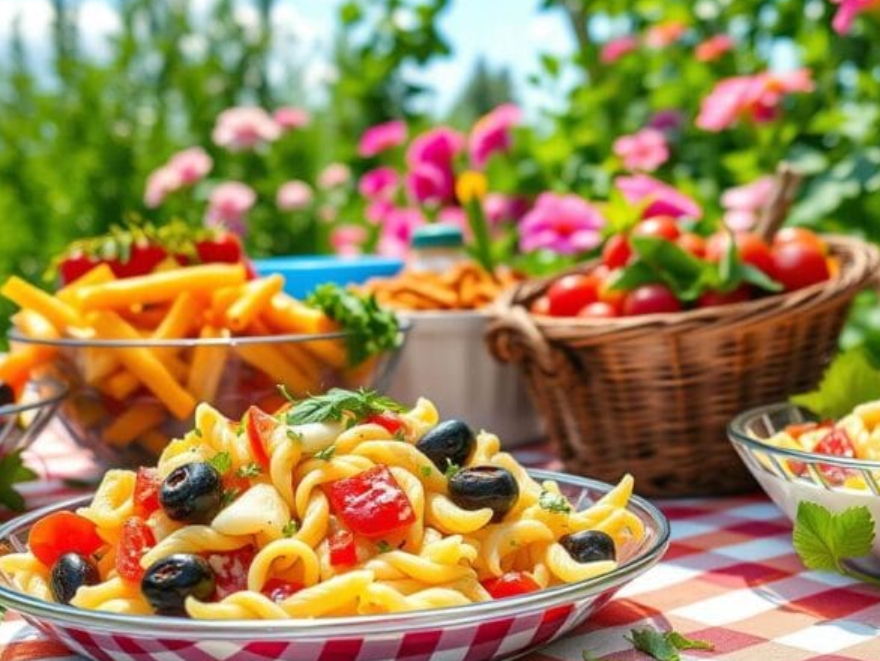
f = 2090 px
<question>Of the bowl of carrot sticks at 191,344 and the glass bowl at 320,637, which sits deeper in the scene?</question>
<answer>The bowl of carrot sticks is deeper.</answer>
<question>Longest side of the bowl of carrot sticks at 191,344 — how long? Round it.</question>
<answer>around 23 cm</answer>
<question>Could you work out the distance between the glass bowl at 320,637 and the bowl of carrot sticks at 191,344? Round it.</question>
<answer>Just about 39 cm.</answer>
